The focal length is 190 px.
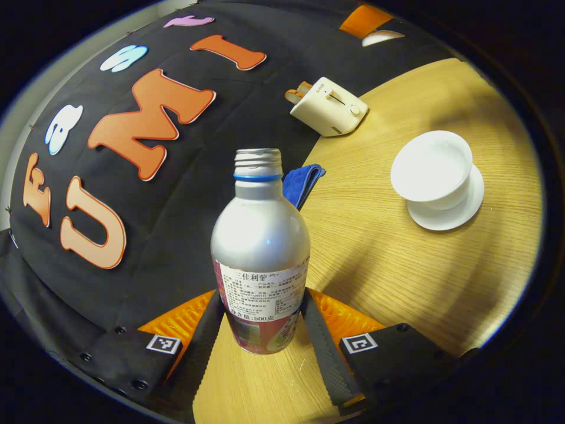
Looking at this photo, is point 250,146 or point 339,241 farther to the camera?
point 250,146

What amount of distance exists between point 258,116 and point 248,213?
1.664 feet

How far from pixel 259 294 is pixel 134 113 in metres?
0.582

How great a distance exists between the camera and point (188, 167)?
428 millimetres

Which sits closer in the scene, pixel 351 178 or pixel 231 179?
pixel 351 178

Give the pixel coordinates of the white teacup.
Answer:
[432,168]

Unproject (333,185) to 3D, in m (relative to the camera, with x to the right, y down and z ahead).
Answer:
(0.094, -0.053, 0.329)

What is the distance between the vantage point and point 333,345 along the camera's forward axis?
6.7 cm

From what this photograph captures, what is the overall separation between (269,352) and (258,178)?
0.514 feet

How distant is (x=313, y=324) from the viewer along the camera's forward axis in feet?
0.310

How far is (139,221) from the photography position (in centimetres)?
39.3

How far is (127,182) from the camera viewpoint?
0.365 metres

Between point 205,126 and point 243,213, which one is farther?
point 205,126

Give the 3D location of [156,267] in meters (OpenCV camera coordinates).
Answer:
(-0.351, 0.180, 0.424)

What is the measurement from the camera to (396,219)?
17.3cm

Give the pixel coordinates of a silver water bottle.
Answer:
[259,247]

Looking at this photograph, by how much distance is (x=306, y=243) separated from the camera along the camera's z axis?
102 mm

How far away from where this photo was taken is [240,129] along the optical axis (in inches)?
18.37

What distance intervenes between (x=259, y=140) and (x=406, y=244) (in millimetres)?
473
